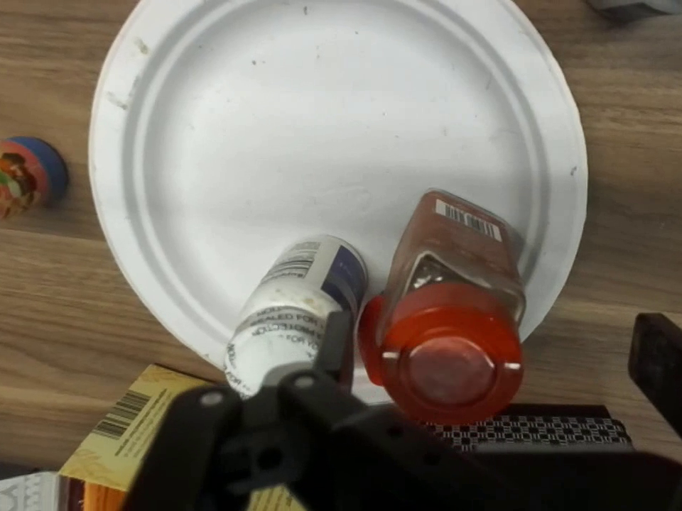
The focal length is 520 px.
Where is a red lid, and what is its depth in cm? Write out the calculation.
Position in the image: (448, 353)
Edges: (388, 322), (516, 389)
Apparent size = sqrt((516 - 388)^2 + (389 - 322)^2) = 144 px
Physical size ≈ 4.3 cm
Depth = focal length * physical size / apparent size = 520 * 4.3 / 144 = 15.5 cm
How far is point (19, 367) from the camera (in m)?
0.309
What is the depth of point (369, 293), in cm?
26.4
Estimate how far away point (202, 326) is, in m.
0.270
